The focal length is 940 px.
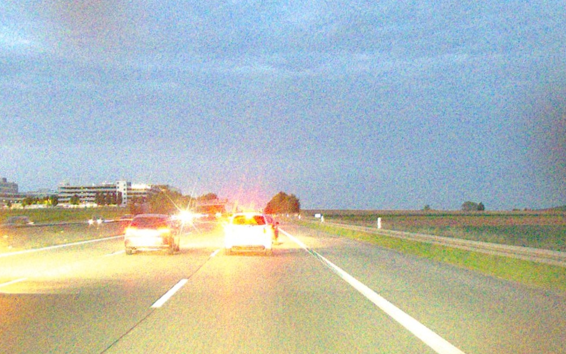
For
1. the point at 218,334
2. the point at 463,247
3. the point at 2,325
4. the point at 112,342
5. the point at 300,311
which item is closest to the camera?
the point at 112,342

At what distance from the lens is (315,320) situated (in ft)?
44.4

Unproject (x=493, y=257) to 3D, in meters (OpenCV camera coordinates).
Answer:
(5.63, 2.05, 25.16)

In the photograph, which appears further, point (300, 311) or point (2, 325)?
point (300, 311)

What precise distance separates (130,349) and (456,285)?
11212mm

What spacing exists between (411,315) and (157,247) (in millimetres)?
18718

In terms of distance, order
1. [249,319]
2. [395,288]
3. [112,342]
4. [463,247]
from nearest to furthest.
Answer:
1. [112,342]
2. [249,319]
3. [395,288]
4. [463,247]

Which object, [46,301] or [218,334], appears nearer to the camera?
[218,334]

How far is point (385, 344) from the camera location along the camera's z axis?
10932 millimetres

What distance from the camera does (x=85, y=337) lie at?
11.5 m

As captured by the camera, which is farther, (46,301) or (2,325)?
(46,301)

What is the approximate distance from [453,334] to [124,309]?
543 centimetres

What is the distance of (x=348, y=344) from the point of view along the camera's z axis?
10999 millimetres

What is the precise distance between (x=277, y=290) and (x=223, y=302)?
2888 mm

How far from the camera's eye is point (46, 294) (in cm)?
1752

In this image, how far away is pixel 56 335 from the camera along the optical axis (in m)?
11.7

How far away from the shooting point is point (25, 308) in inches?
585

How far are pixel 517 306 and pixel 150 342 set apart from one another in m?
7.20

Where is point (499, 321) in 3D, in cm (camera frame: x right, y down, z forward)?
(312, 198, 1354)

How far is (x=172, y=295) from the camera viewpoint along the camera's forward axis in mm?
17310

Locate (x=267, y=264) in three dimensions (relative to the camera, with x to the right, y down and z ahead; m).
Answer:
(-0.48, 2.53, 28.45)

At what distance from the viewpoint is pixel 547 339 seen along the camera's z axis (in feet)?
37.9

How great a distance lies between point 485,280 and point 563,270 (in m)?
2.41
